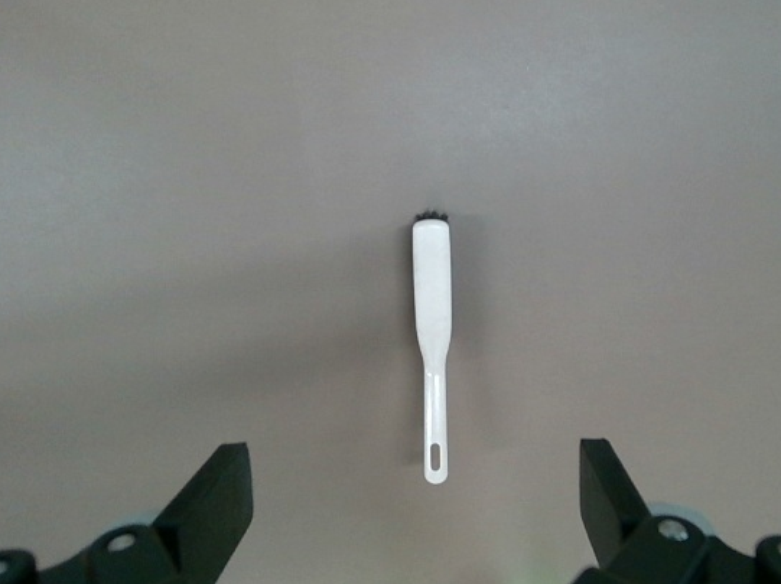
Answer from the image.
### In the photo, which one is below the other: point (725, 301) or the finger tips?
The finger tips.

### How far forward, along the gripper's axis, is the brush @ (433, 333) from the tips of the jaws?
About 43.3 centimeters.

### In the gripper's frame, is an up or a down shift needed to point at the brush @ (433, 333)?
Down.

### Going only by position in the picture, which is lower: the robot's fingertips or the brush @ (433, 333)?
The robot's fingertips.

